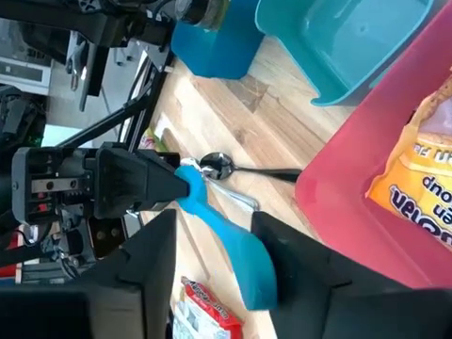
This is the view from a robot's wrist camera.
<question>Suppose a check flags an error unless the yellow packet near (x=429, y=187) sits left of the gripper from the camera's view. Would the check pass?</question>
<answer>no</answer>
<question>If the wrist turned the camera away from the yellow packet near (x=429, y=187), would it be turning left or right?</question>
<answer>left</answer>
